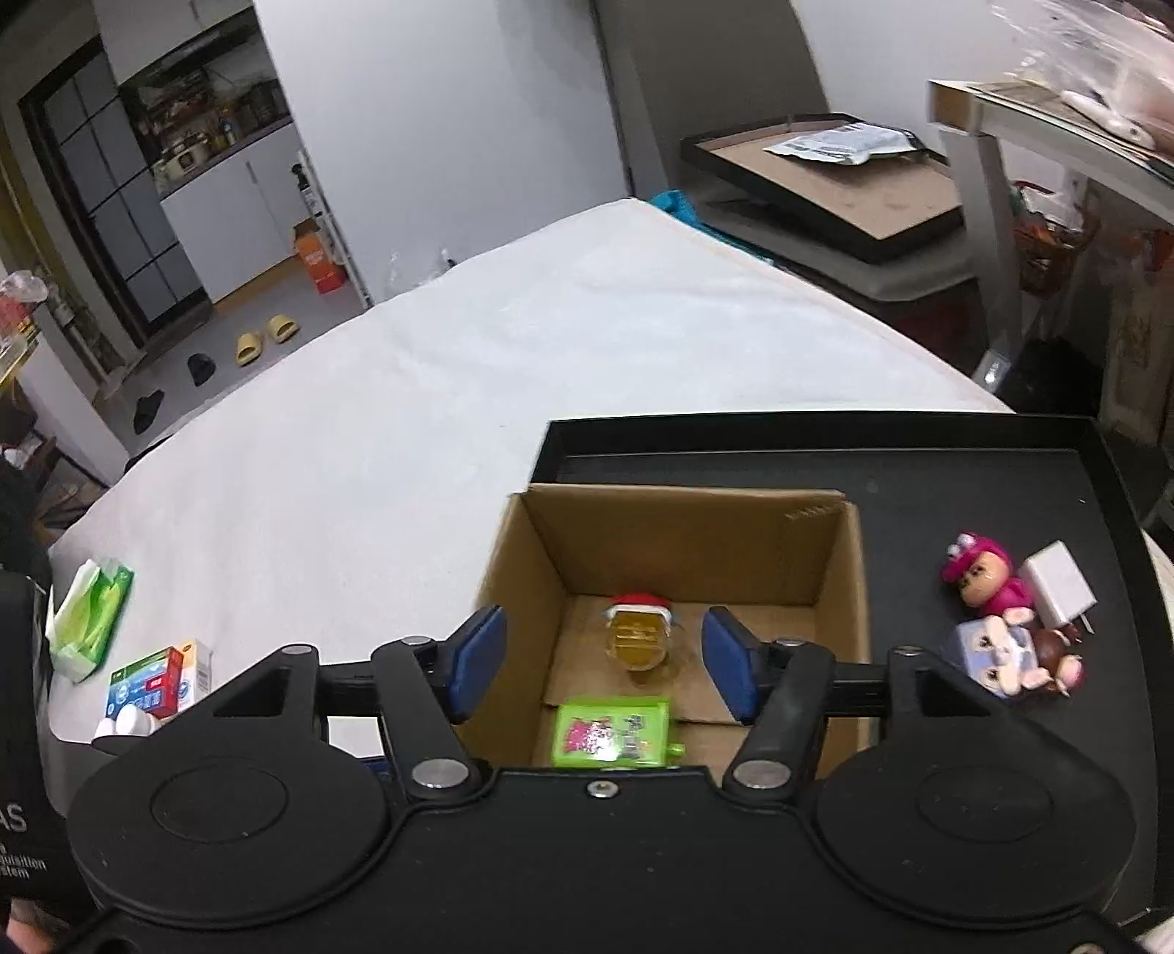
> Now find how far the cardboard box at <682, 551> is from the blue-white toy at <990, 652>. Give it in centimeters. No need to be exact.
roughly 16 centimeters
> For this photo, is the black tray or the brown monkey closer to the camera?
the brown monkey
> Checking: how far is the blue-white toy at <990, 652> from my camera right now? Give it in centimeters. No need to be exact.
roughly 21 centimeters
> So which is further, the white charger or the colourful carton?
the colourful carton
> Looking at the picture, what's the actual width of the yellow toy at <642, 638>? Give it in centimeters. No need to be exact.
roughly 3 centimeters
